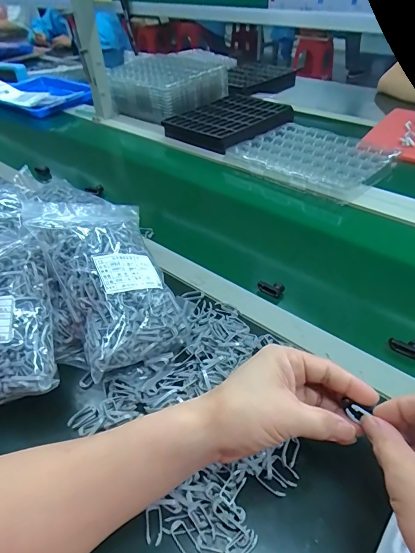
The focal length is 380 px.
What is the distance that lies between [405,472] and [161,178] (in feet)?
3.213

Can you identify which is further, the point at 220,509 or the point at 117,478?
the point at 220,509

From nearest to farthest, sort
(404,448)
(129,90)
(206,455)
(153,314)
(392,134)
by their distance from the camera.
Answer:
1. (404,448)
2. (206,455)
3. (153,314)
4. (392,134)
5. (129,90)

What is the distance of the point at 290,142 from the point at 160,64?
53.0 cm

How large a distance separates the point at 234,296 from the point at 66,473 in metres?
0.302

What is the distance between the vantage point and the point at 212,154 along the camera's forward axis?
811mm

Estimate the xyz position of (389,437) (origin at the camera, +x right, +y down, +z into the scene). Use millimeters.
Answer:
(131, 116, 270)

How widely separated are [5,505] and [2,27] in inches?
78.75

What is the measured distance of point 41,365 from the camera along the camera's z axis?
371 mm

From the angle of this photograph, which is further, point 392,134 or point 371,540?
point 392,134

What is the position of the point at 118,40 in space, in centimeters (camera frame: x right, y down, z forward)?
(-40.3, -106.7, 169.7)

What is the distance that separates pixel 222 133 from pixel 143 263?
52.1cm

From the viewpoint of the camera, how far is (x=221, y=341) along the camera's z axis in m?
0.444

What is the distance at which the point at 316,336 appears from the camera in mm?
467

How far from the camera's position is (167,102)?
37.77 inches

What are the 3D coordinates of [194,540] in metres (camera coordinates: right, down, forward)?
(-0.011, 0.216, 0.306)

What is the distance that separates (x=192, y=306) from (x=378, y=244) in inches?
16.35

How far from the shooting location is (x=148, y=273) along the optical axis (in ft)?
1.410

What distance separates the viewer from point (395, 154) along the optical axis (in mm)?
763

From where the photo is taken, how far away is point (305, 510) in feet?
1.048

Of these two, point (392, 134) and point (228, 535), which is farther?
point (392, 134)

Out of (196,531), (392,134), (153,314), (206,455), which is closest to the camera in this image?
(206,455)

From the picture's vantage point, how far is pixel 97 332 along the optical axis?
0.382 meters
